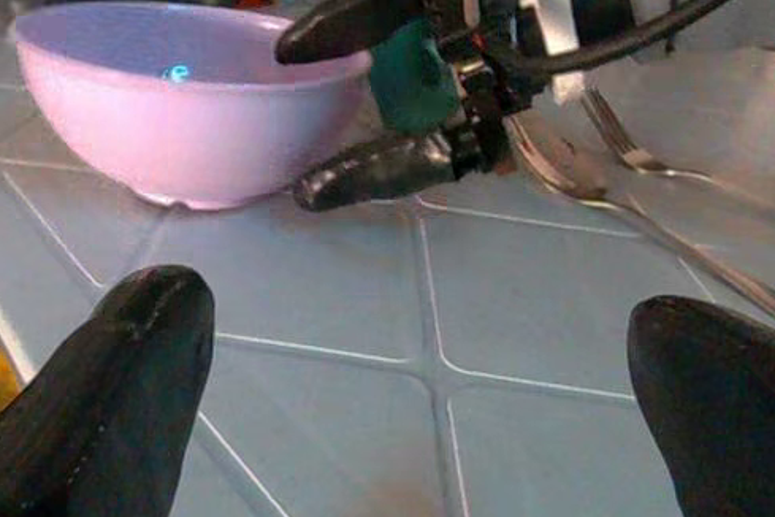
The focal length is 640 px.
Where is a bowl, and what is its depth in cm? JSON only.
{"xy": [171, 95], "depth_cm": 20.6}
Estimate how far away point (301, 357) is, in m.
0.198
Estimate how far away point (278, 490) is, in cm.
15.6
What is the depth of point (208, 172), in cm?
23.4
